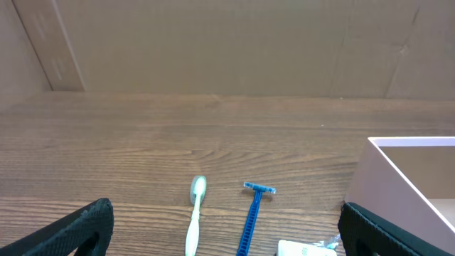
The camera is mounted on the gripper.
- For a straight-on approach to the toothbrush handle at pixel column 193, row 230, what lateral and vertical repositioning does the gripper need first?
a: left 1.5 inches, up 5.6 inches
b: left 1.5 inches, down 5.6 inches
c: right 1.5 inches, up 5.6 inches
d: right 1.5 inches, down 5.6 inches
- b
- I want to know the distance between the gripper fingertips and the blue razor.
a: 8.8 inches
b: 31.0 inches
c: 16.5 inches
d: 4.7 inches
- a
